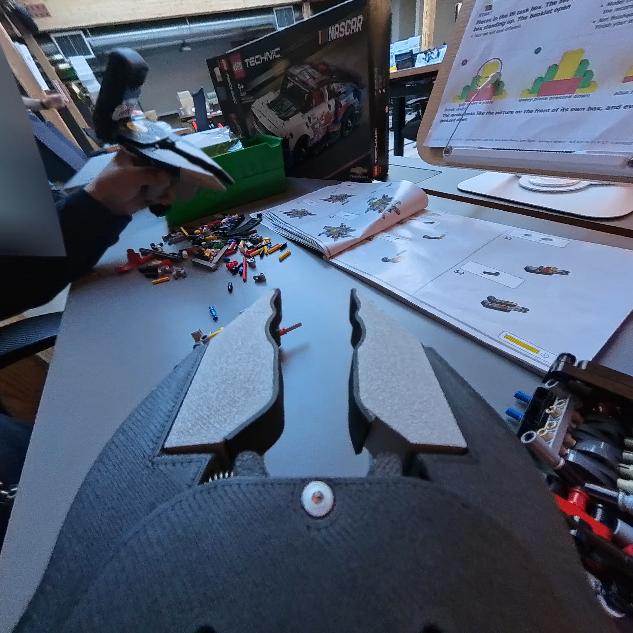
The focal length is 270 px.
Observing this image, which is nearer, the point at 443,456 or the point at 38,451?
the point at 443,456

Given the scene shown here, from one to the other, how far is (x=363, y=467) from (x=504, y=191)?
46.5 cm

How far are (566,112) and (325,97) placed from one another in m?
0.40

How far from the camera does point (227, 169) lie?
0.54 m

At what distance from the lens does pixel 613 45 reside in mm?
264

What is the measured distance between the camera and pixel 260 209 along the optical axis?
554mm

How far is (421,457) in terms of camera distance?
0.201ft

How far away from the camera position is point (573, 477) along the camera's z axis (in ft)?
0.39

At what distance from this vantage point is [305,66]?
51.6 cm

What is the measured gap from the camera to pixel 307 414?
0.19m

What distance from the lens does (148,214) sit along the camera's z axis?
658 mm

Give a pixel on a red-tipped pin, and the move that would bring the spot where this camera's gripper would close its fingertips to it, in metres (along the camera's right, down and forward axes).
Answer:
[289, 328], offset (-0.024, 0.025, 0.093)

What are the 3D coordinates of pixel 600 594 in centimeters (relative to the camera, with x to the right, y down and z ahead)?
(10.4, 10.2, 9.7)

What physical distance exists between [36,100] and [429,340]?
3799 millimetres

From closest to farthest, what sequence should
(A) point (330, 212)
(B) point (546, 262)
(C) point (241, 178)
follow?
(B) point (546, 262) < (A) point (330, 212) < (C) point (241, 178)

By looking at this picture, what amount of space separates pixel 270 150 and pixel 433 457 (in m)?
0.63

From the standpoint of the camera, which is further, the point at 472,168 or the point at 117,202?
the point at 117,202

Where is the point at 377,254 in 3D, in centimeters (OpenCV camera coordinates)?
(7.7, -7.7, 33.1)
